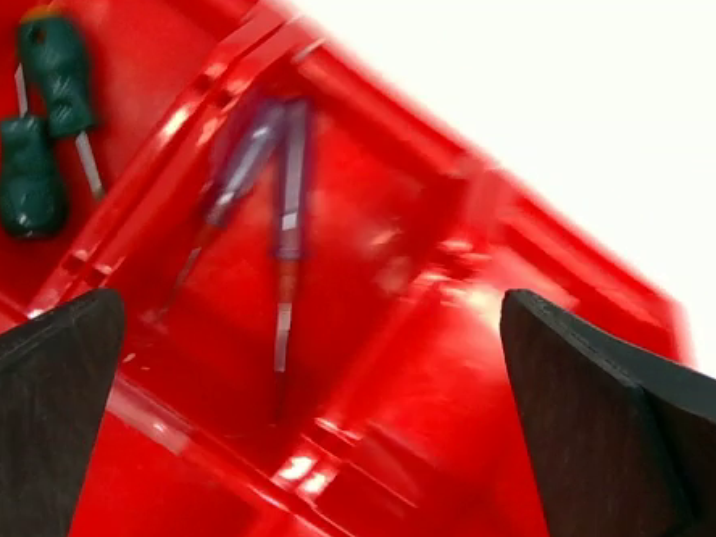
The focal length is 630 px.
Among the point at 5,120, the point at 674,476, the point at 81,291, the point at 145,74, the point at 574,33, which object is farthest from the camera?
the point at 574,33

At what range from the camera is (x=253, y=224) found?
323mm

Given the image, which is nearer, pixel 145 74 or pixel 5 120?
pixel 5 120

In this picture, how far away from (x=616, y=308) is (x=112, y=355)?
0.811 feet

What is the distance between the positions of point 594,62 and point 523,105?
0.151 feet

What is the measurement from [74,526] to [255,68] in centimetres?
24.9

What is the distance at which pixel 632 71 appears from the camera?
1.116ft

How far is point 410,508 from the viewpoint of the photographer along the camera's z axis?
339 mm

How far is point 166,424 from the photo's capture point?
24.8cm

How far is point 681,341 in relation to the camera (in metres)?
0.301

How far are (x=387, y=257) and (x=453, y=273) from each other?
7.6 cm

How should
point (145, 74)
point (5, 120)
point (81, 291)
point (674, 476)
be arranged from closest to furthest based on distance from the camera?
point (674, 476) < point (81, 291) < point (5, 120) < point (145, 74)

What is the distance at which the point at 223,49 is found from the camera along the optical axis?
0.814ft

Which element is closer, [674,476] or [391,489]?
[674,476]

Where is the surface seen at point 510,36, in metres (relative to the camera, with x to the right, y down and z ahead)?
(0.081, -0.124, 0.332)

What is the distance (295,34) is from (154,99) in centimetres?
8.5

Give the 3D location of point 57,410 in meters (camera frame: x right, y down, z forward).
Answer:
(-0.056, 0.026, 0.115)

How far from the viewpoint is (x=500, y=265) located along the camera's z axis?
1.111 ft

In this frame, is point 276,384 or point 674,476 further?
point 276,384

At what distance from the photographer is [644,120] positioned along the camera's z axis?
1.125 ft

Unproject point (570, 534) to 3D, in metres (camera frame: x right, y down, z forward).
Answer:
(0.036, 0.046, 0.112)

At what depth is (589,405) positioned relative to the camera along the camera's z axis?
0.331 ft

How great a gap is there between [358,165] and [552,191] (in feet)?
0.348
